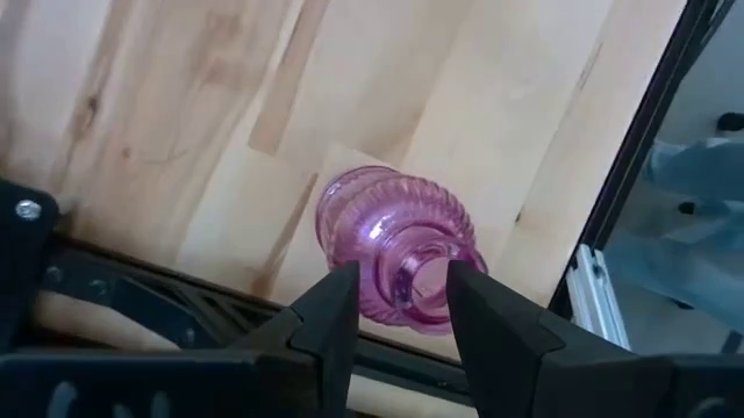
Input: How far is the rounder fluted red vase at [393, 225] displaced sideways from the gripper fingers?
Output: Laterally, the rounder fluted red vase at [393, 225] lies away from the gripper tips by 0.4 centimetres left.
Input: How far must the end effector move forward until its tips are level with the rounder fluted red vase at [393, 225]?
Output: For the fingertips to be even with the rounder fluted red vase at [393, 225], the arm must advance 2.6 centimetres.
